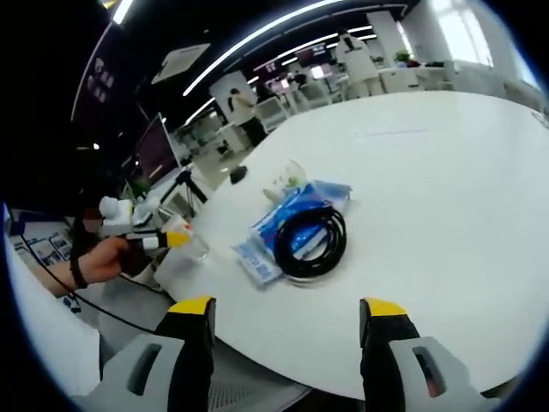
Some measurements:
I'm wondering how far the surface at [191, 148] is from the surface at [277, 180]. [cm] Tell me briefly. Taking depth into account, the surface at [277, 180] and the surface at [191, 148] are 515 cm apart.
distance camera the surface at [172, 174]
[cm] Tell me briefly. Relative to the camera, the surface at [172, 174] sits at a depth of 59 cm.
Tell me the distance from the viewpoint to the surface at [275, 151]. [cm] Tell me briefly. From the lens, the surface at [275, 151] is about 68 cm away.
